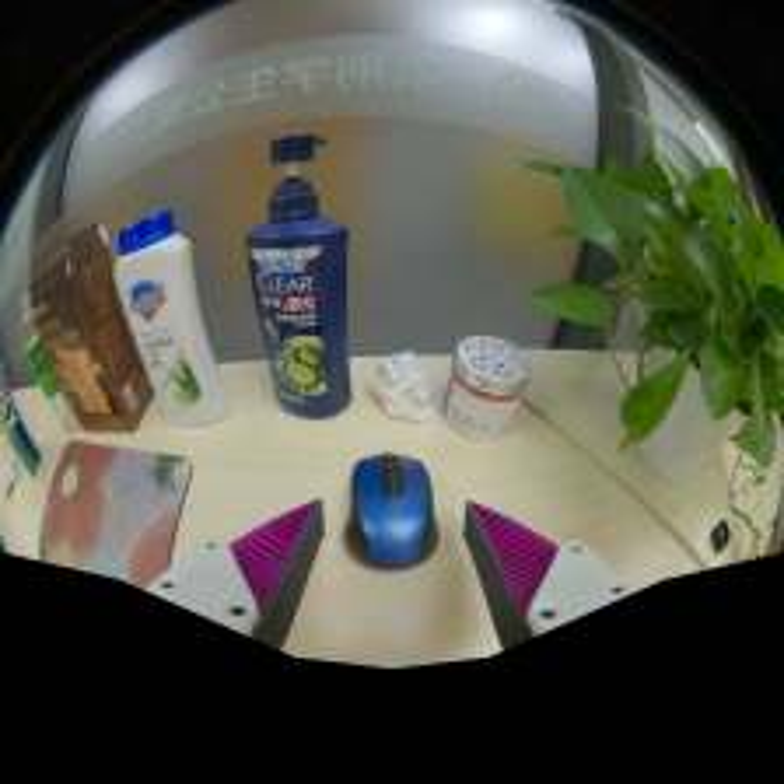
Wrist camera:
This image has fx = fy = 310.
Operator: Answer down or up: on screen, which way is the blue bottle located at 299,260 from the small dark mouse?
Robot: Up.
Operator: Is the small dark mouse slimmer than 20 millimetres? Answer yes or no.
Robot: No.
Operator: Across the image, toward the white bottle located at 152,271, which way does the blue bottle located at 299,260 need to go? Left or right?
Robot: Left.
